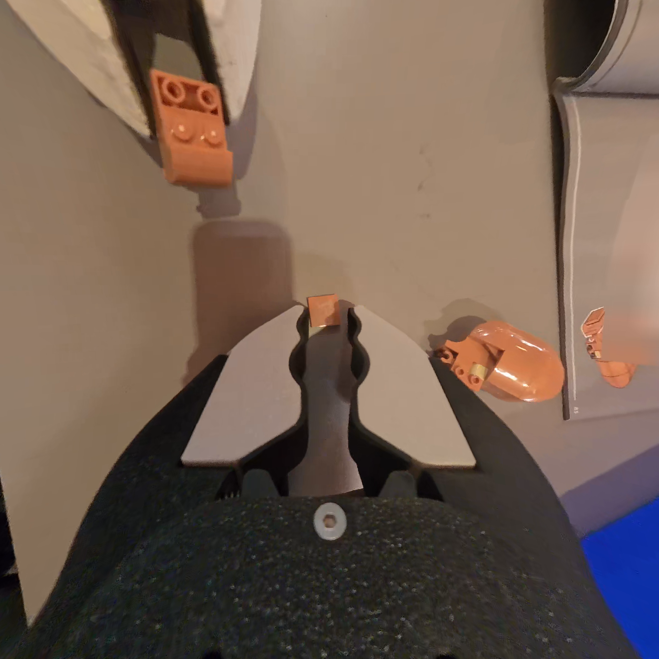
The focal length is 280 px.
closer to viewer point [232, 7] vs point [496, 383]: point [232, 7]
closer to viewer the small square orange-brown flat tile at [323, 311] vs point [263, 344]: point [263, 344]
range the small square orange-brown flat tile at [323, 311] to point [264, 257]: 4.2 cm
